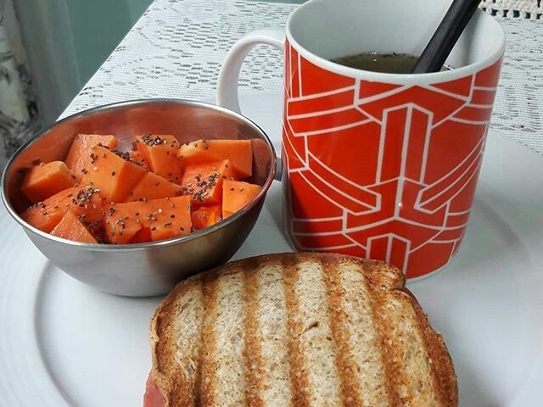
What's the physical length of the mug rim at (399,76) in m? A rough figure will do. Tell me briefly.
0.07 m end to end.
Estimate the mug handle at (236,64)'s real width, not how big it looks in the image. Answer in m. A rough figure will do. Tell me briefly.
Around 0.03 m, I'd say.
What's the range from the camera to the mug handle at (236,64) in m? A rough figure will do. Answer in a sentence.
I'd say 0.43 m.
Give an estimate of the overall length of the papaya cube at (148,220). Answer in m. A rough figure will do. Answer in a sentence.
That's around 0.03 m.
